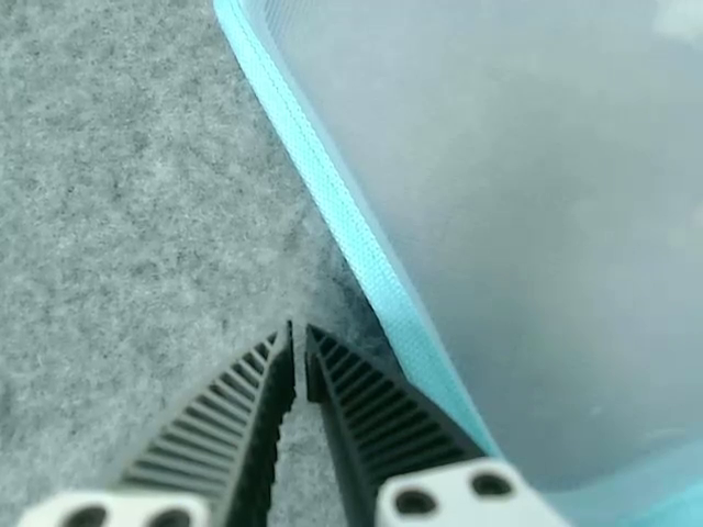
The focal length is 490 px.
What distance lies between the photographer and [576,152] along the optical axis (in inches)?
5.92

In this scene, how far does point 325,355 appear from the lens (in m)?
0.12

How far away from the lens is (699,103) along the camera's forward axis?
14.8 centimetres

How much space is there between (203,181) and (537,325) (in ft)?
0.38

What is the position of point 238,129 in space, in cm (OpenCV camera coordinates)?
(-3.8, -4.8, 17.0)

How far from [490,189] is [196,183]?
9.6cm

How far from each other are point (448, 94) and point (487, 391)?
9.3 cm

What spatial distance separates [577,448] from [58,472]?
152 millimetres

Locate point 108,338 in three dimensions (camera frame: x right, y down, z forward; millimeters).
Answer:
(-78, 23, 160)

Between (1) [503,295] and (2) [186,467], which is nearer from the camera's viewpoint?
(2) [186,467]

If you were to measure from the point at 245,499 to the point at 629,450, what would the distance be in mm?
107

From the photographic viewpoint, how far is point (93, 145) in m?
0.18

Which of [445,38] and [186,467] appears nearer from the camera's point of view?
[186,467]

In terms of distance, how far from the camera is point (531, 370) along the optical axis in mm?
140

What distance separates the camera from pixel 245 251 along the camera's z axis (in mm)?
159

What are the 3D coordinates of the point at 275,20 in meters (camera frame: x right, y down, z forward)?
(-0.026, -0.087, 0.175)

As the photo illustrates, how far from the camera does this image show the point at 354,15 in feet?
0.56

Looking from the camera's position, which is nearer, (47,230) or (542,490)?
(542,490)

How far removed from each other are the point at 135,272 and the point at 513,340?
0.396ft

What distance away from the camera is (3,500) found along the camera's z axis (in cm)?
15.4

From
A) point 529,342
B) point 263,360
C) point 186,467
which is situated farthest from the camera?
point 529,342

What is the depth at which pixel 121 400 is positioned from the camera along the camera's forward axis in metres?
0.15

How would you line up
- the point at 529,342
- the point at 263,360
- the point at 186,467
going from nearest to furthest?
1. the point at 186,467
2. the point at 263,360
3. the point at 529,342
